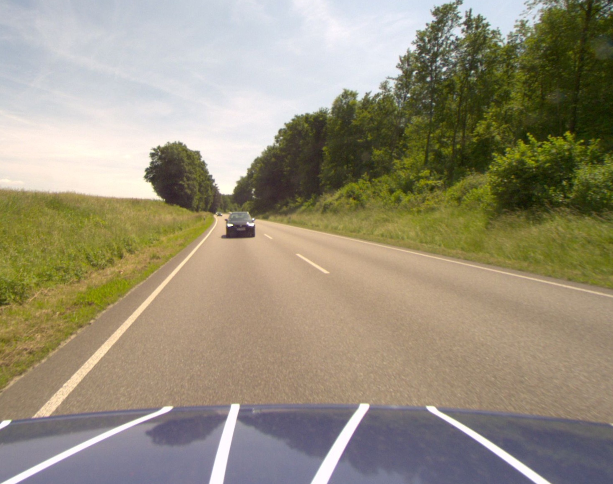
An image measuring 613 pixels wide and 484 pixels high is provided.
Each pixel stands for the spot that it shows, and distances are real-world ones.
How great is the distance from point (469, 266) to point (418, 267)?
1.45 m

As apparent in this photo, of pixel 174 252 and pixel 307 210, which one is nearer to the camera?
pixel 174 252

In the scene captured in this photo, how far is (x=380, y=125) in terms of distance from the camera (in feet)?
195

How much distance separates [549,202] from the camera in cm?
1627

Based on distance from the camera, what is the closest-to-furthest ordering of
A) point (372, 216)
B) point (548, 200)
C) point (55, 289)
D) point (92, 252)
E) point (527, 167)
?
point (55, 289), point (92, 252), point (548, 200), point (527, 167), point (372, 216)

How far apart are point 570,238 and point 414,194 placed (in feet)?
57.5

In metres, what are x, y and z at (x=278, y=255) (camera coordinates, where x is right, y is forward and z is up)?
(-1.17, 14.31, -0.49)

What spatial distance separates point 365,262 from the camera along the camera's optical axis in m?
12.6

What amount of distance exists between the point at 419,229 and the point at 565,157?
6.74 metres

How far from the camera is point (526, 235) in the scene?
1489 centimetres

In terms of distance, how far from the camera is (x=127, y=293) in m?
7.34

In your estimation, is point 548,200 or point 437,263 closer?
point 437,263

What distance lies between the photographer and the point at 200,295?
7.56 metres

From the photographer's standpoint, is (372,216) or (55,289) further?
(372,216)

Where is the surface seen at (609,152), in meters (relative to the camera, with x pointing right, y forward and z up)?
(12.35, 18.53, 3.86)

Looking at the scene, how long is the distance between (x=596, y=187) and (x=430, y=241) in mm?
5575

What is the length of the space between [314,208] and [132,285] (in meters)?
47.4

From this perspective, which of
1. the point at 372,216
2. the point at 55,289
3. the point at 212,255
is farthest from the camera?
the point at 372,216

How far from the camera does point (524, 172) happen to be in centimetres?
1747

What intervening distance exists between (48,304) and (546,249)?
43.3 ft

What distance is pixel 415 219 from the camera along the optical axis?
24.0 m

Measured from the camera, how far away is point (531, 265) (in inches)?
476

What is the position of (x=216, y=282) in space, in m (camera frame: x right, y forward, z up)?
(-2.21, 9.01, -0.97)
